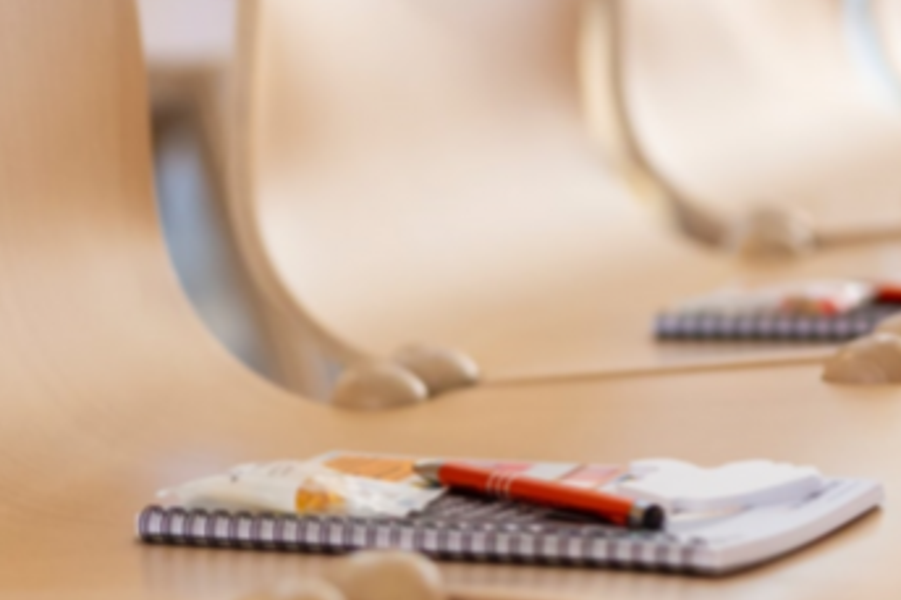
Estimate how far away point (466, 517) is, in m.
2.005
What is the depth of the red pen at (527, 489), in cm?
203.2
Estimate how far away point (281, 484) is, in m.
2.092
